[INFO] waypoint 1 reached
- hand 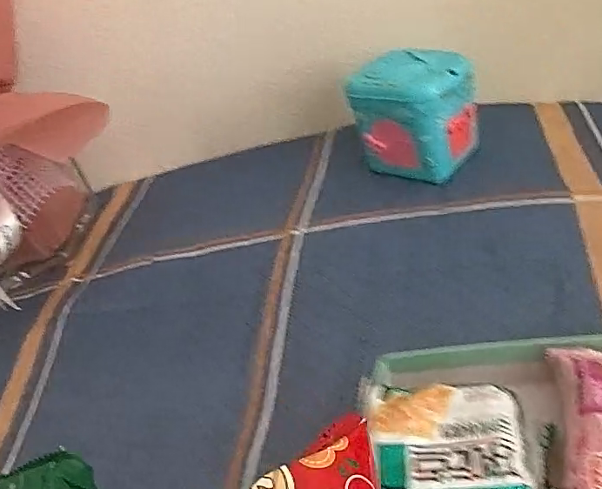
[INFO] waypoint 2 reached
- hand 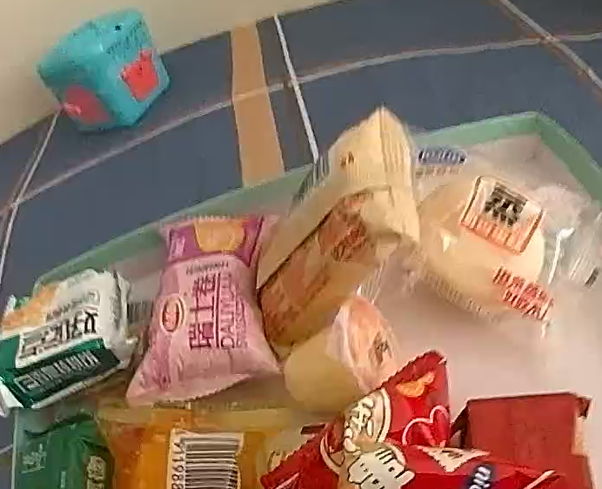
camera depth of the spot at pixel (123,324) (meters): 0.22
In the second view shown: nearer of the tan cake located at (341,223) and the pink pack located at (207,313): tan cake
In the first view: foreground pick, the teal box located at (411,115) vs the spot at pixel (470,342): spot at pixel (470,342)
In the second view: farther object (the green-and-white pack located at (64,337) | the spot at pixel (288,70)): spot at pixel (288,70)
